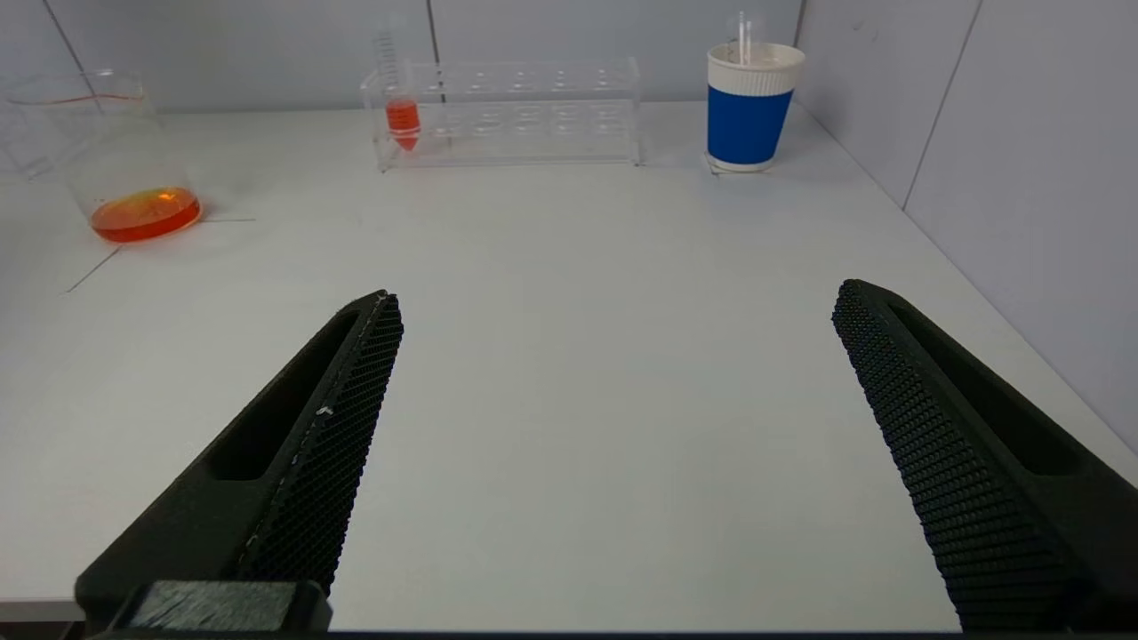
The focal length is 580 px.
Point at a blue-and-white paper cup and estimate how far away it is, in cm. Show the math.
Location: (749, 87)
Endpoints: (708, 106), (788, 107)
Apparent size = √((788 − 708)² + (107 − 106)²) = 80 px
Physical size ≈ 6.4 cm
Distance from the camera = focal length × physical size ÷ apparent size = 580 × 6.4 ÷ 80 = 46.4 cm
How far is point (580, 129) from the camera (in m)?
0.564
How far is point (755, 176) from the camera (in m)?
0.499
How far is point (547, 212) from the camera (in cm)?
45.6
